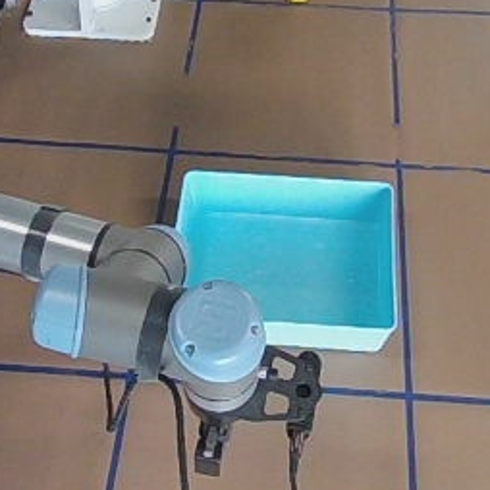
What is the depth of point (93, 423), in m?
0.990
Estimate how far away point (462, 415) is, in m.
0.993
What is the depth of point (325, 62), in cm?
138.5
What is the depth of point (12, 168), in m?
1.234
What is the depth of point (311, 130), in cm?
128.3
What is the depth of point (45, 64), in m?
1.377
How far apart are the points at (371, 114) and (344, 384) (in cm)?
50.9
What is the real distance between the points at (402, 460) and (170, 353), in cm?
51.9
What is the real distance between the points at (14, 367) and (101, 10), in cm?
73.4
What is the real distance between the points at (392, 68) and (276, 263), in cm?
48.0
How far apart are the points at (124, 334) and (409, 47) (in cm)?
99.4
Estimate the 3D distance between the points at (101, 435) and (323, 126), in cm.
63.6
